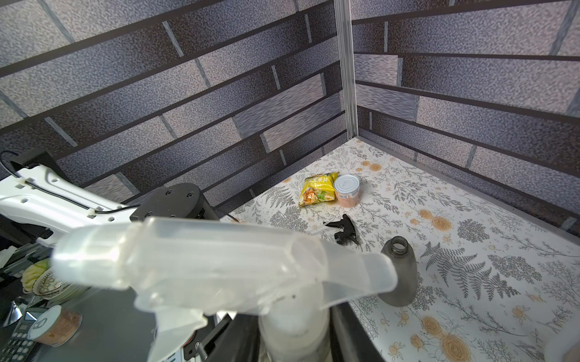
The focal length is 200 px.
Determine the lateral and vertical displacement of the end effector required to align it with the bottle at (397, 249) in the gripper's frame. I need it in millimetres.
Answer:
In the tool frame, pointing the fingers straight at the bottle at (397, 249) calls for a shift of 169 millimetres right and 151 millimetres down.
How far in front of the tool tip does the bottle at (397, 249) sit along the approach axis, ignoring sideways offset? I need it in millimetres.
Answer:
The fingertips would draw level with the bottle at (397, 249) after a forward move of 190 millimetres.
